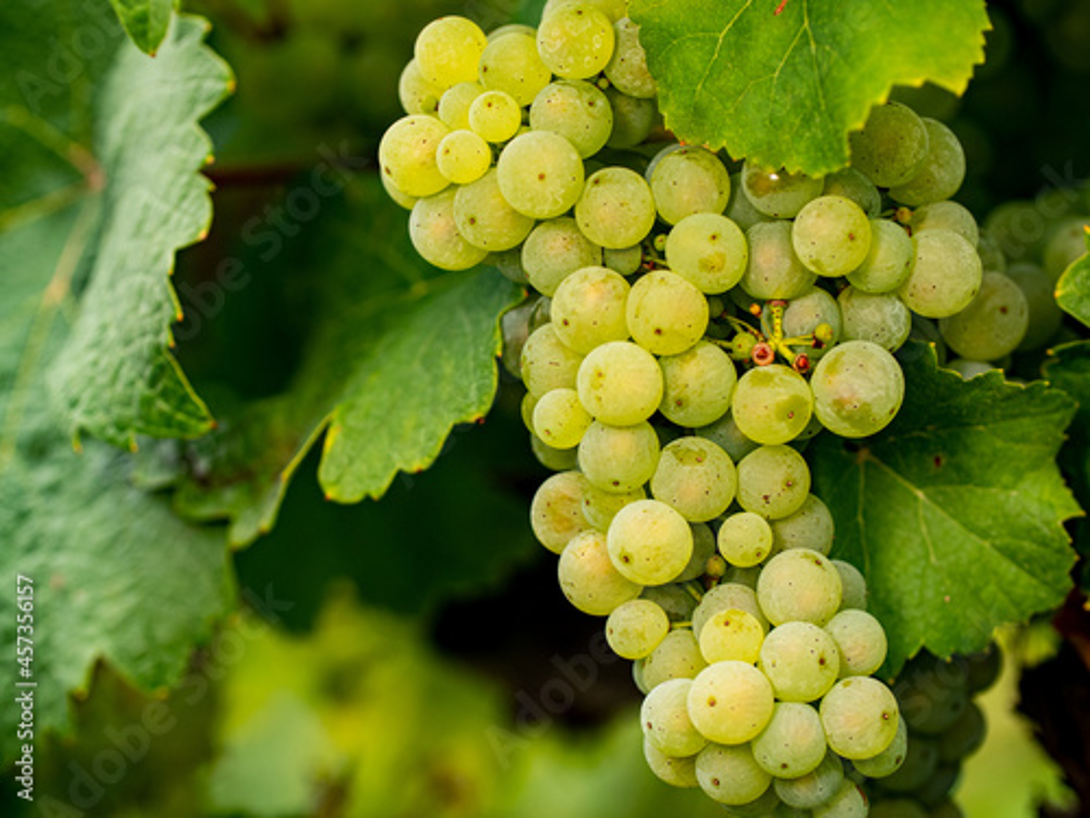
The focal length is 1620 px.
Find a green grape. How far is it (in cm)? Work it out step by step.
Position in the image: (857, 389)
Opposite edges: (840, 435), (875, 345)
Apparent span = sqrt((875 - 840)^2 + (435 - 345)^2) = 97 px
Physical span ≈ 1.4 cm
Distance from the camera = focal length * physical span / apparent span = 1620 * 1.4 / 97 = 23.4 cm
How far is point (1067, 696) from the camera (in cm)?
30.7
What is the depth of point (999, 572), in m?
0.267
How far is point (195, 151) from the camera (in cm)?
31.2
